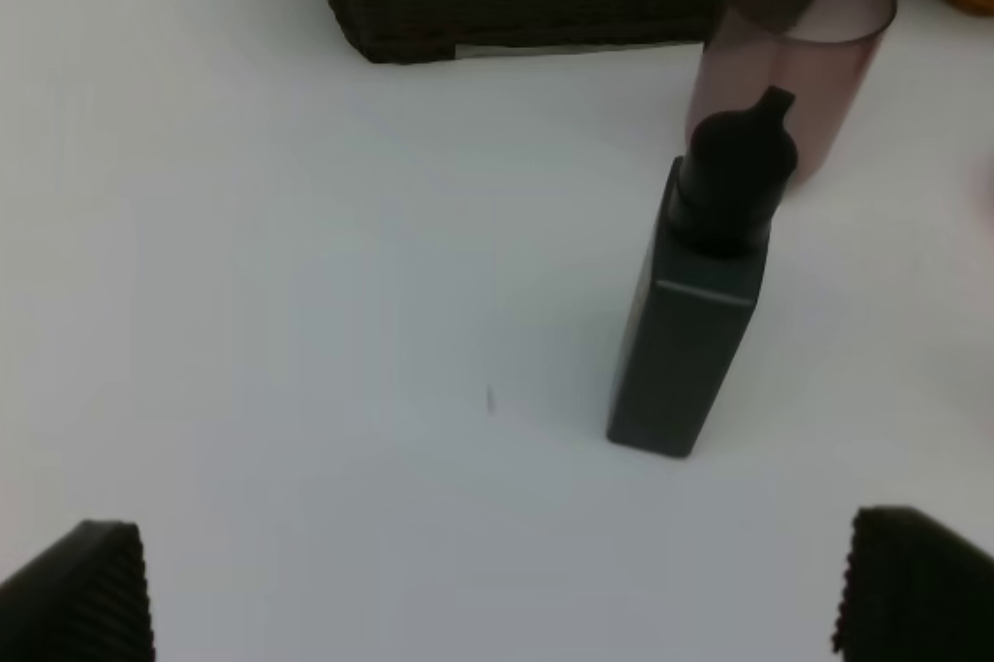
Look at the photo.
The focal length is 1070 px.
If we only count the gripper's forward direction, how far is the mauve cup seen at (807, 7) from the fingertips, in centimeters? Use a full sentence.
Counting only the direction the gripper points, the mauve cup seen at (807, 7) is ahead of the jaw tips by 37.0 centimeters.
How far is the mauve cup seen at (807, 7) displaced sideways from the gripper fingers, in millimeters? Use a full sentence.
Laterally, the mauve cup seen at (807, 7) lies away from the gripper tips by 145 millimeters to the right.
